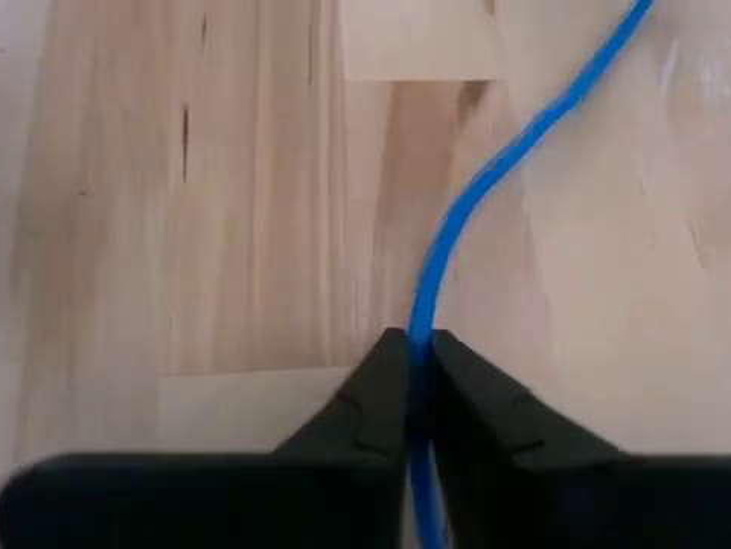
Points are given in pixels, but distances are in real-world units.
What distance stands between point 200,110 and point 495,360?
87 millimetres

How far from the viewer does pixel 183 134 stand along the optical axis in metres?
0.11

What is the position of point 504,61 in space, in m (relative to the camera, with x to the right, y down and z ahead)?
(0.035, -0.053, 0.121)

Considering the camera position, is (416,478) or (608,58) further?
(608,58)

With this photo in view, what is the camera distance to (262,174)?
0.363 ft

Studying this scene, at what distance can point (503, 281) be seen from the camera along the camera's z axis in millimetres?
108

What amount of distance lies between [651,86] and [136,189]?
0.416ft

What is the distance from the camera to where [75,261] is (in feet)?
0.34

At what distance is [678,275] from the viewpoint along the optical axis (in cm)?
11.1

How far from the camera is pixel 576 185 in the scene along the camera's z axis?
0.377 feet

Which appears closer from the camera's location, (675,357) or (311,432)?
(311,432)

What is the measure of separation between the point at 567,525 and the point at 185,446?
0.08 m

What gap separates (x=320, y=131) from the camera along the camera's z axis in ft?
0.37

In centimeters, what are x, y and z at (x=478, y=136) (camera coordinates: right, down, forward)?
(2.7, -3.3, 11.6)

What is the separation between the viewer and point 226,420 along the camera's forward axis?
9.8cm

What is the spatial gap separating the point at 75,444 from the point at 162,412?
1.7cm

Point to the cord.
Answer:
(474, 199)

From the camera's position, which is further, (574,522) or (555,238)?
(555,238)
